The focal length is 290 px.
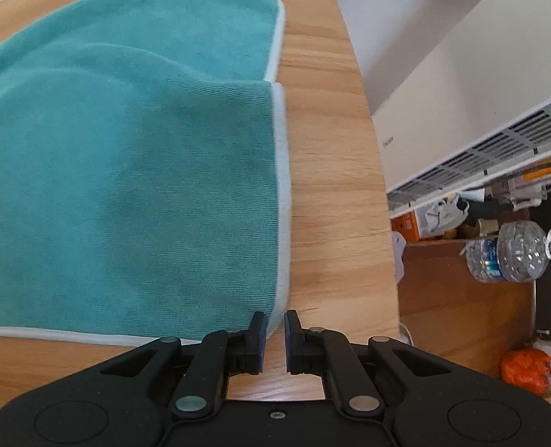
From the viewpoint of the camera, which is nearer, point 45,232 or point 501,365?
point 45,232

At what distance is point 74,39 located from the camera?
167 mm

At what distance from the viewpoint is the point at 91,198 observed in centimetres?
15.0

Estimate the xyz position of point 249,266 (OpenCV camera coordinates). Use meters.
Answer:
(-0.014, 0.023, 0.156)

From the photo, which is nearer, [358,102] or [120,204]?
[120,204]

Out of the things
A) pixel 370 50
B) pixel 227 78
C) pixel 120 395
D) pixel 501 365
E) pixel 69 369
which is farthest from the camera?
pixel 501 365

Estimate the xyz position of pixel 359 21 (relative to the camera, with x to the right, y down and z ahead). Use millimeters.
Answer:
(120, -298, 339)

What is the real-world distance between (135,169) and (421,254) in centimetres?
104.2

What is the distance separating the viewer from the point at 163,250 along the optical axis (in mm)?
152

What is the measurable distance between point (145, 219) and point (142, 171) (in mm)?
29

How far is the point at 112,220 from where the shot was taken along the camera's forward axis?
15.0 cm

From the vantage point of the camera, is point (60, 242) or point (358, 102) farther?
point (358, 102)

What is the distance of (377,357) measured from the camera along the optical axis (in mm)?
77

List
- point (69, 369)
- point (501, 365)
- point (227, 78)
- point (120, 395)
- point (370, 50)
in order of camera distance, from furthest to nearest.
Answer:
point (501, 365)
point (370, 50)
point (227, 78)
point (69, 369)
point (120, 395)

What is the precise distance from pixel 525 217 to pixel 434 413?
155.4 cm

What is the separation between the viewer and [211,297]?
0.152m

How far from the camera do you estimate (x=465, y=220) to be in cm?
87.4

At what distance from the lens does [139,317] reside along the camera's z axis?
144mm

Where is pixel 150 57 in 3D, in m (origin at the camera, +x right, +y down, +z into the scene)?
(-0.087, -0.118, 0.168)

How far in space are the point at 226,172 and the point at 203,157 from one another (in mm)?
17

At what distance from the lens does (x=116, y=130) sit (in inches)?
6.27

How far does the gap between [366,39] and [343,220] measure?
371 millimetres

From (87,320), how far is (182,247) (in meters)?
0.074
